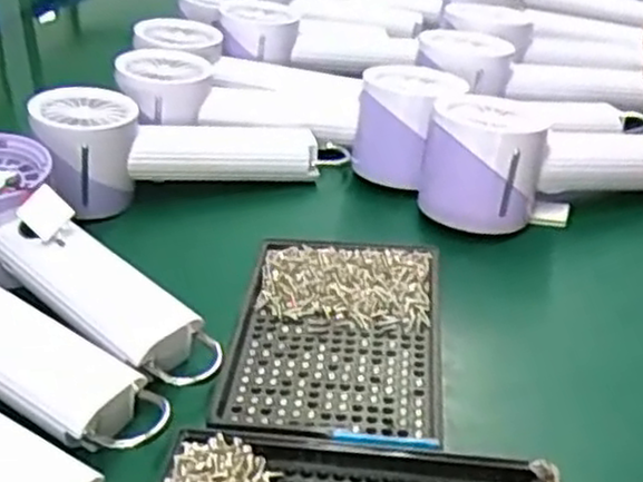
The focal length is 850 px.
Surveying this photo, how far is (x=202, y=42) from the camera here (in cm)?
61.3

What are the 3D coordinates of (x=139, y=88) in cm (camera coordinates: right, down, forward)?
(-11.5, -9.7, 53.3)

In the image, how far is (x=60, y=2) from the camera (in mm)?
1515

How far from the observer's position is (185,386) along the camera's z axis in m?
0.361

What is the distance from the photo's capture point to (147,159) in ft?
1.661

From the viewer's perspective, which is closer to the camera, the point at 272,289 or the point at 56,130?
the point at 272,289

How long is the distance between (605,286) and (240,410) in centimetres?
22.3

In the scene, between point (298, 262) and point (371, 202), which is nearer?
point (298, 262)

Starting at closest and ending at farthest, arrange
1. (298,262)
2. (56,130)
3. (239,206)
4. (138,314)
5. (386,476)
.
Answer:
(386,476)
(138,314)
(298,262)
(56,130)
(239,206)

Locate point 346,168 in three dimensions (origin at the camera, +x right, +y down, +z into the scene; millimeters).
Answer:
(16, -47, 558)

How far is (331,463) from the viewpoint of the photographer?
0.318 m

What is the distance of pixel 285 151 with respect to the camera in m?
0.537

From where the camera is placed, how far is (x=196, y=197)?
527 millimetres

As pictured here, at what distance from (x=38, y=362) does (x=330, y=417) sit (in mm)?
123

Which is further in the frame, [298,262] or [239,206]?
[239,206]

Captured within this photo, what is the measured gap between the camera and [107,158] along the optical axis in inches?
19.13

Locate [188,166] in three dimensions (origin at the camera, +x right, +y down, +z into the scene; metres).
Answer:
(-0.081, -0.046, 0.519)

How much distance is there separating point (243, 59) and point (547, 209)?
25.7 centimetres

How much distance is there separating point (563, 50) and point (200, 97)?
0.289 metres

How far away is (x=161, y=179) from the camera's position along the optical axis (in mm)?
520

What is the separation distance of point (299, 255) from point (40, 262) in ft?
0.416

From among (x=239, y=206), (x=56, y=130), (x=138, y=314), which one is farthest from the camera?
(x=239, y=206)
